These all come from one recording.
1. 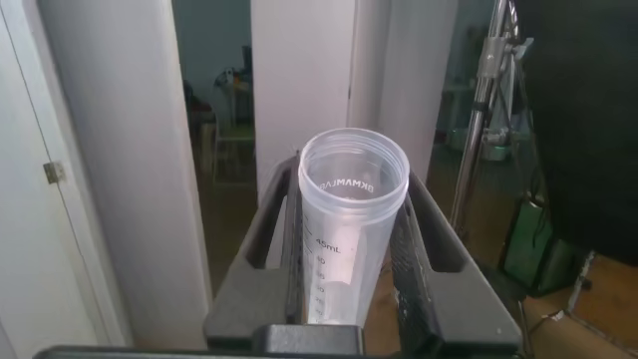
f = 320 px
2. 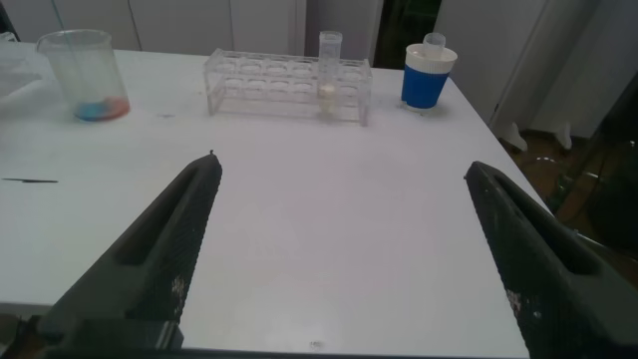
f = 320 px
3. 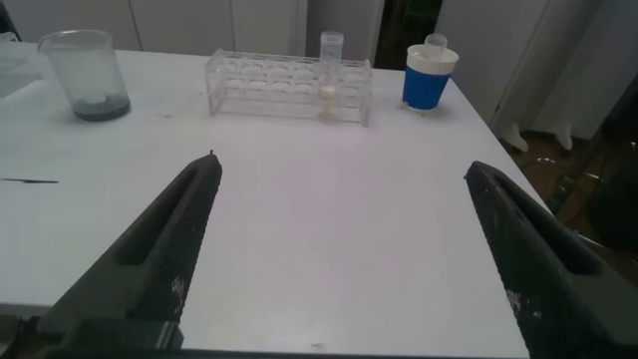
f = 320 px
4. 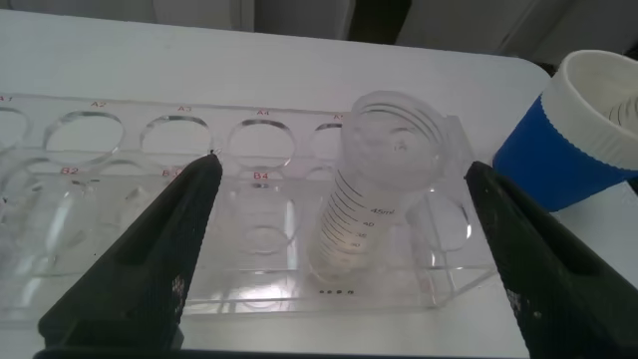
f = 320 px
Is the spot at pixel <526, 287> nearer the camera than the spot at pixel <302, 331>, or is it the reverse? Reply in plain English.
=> I'd say the spot at pixel <526, 287>.
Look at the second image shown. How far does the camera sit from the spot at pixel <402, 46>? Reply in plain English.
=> That's 280.8 centimeters.
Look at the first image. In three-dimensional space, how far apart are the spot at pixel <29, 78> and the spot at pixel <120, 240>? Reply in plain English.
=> About 58.0 centimeters.
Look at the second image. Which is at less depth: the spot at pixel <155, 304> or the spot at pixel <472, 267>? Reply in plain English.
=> Going with the spot at pixel <155, 304>.
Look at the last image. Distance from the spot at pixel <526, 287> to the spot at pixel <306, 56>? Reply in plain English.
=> 25.2 centimeters
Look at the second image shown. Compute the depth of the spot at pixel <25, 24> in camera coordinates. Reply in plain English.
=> Roughly 120.8 centimeters.
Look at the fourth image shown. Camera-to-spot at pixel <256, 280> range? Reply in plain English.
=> Around 17.0 centimeters.
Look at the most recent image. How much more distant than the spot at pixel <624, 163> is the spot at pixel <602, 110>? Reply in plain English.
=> My estimate is 2.7 centimeters.
